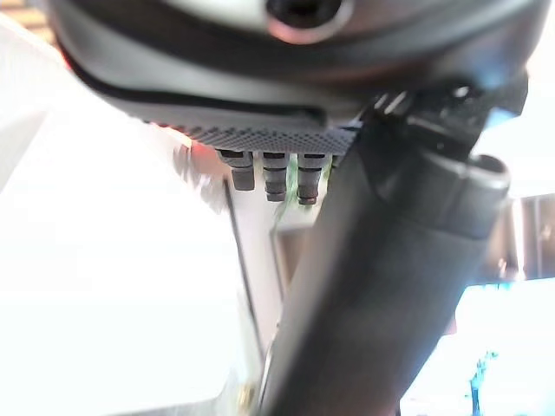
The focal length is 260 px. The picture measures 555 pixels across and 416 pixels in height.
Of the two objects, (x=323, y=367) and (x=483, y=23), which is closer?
(x=483, y=23)

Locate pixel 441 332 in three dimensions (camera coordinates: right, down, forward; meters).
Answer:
(0.038, 0.028, 0.065)

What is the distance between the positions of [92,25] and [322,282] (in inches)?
2.61

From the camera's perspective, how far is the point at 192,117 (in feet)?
0.209

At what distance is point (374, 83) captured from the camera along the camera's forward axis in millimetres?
50

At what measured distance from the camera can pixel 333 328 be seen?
0.067 meters

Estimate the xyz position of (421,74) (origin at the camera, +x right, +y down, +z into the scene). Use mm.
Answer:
(24, -27, 48)

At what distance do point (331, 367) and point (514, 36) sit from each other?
3.11 inches

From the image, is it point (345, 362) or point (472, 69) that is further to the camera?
point (345, 362)

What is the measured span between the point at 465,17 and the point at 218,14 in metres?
0.039

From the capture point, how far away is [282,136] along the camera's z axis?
0.245 feet

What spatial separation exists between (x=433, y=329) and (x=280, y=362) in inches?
1.76

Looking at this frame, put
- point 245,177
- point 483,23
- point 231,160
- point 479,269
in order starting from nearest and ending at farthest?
point 483,23 → point 479,269 → point 231,160 → point 245,177

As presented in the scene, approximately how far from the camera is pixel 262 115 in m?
0.060

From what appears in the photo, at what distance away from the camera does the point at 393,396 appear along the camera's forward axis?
7.0 cm

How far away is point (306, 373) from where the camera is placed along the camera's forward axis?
74 millimetres

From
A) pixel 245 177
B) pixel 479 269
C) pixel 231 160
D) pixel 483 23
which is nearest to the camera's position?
pixel 483 23

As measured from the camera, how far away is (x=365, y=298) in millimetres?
62

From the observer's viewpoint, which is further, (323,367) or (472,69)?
(323,367)

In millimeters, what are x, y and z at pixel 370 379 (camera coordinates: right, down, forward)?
(21, 42, 69)

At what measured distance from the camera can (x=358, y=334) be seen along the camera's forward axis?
2.56 inches

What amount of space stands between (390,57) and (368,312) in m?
0.053

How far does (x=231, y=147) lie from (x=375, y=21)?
0.057 m
